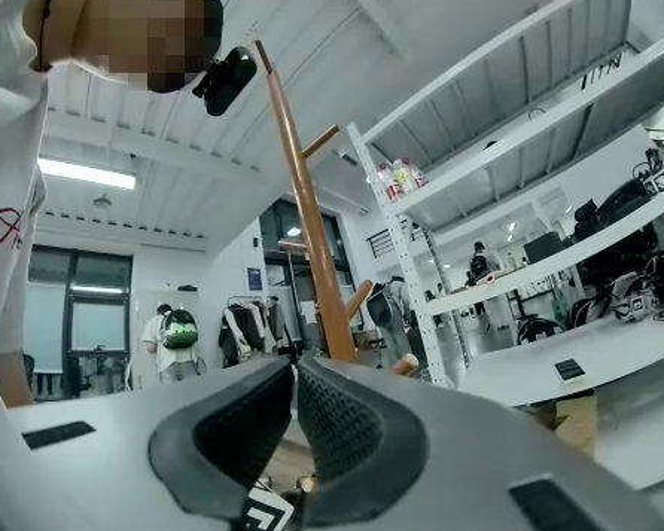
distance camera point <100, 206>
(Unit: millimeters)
1460

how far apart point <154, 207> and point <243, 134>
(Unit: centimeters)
164.4

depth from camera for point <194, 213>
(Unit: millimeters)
2703

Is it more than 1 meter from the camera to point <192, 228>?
yes

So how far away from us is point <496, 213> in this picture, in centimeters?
530.8

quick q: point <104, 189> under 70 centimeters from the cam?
no

